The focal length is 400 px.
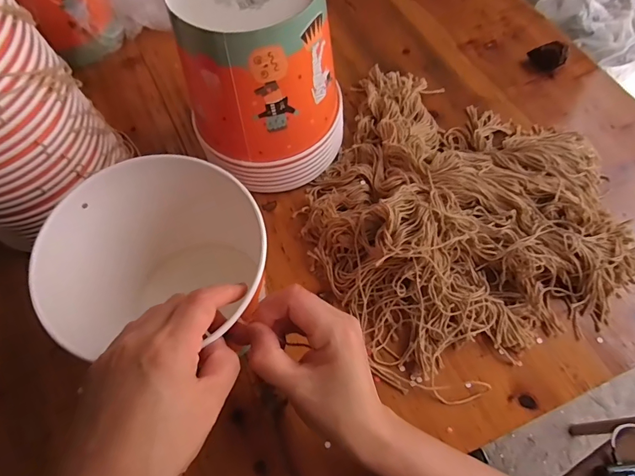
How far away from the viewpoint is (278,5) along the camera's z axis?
334mm

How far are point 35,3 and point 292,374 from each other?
538 mm

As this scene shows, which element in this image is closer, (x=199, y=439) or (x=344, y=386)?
(x=199, y=439)

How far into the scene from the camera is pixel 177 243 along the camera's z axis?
0.381 metres

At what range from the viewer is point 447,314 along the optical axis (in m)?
0.367

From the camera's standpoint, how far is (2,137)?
1.042 feet

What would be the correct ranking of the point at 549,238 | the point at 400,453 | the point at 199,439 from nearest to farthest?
1. the point at 199,439
2. the point at 400,453
3. the point at 549,238

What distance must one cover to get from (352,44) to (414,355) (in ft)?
1.404

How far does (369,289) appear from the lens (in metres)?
0.390

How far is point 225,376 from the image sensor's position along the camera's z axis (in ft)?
0.763

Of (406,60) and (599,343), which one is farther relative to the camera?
(406,60)

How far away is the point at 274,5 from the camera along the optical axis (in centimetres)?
33.5

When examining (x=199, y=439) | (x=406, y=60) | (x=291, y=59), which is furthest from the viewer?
(x=406, y=60)

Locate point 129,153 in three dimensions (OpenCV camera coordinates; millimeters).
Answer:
(-227, -101, 489)

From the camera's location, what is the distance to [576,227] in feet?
1.275

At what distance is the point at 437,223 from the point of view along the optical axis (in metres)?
0.377

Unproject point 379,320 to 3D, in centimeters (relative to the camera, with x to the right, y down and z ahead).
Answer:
(6.0, 8.2, 38.4)

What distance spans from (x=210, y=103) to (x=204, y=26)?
7.1cm

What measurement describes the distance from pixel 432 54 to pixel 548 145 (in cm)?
21.7

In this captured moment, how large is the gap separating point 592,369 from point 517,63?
388 millimetres

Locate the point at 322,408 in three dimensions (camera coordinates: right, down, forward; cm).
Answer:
(0.3, 11.0, 25.1)

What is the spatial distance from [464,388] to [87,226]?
35.1 centimetres

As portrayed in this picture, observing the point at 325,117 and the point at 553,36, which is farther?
the point at 553,36
